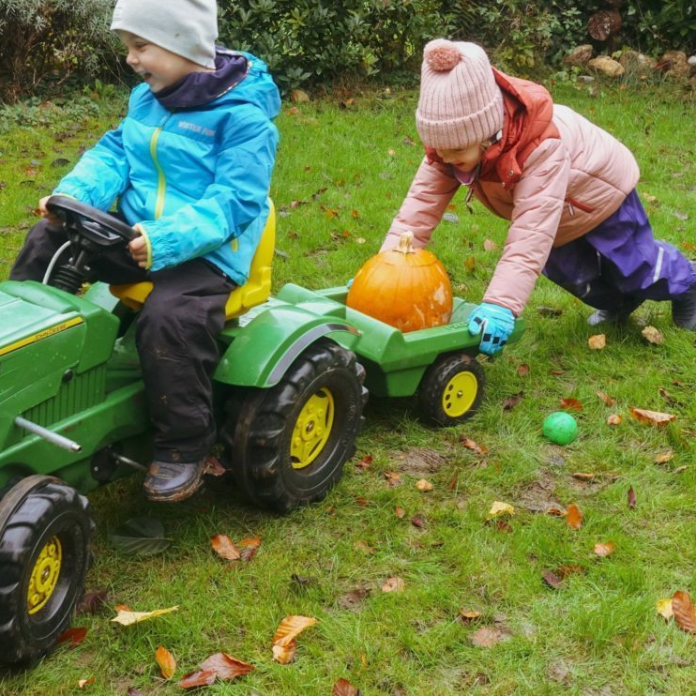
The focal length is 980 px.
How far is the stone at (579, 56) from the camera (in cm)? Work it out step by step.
Edges: (563, 57), (592, 57)
True size ≈ 31.7 cm
Size in pixels = 592 − 563 = 29 px
Distance = focal length × true size ÷ size in pixels = 980 × 31.7 ÷ 29 = 1071.2 cm
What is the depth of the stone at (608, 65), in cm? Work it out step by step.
Edges: (591, 59), (623, 74)
True size ≈ 37.5 cm
Size in pixels = √((623 − 591)² + (74 − 59)²) = 35 px
Distance = focal length × true size ÷ size in pixels = 980 × 37.5 ÷ 35 = 1050.0 cm
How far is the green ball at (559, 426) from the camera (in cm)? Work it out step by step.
Edges: (541, 428), (578, 428)
True size ≈ 14.7 cm
Size in pixels = 578 − 541 = 37 px
Distance = focal length × true size ÷ size in pixels = 980 × 14.7 ÷ 37 = 389.4 cm
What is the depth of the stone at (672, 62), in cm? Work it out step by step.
Edges: (657, 67), (690, 67)
True size ≈ 35.5 cm
Size in pixels = 690 − 657 = 33 px
Distance = focal length × true size ÷ size in pixels = 980 × 35.5 ÷ 33 = 1054.2 cm
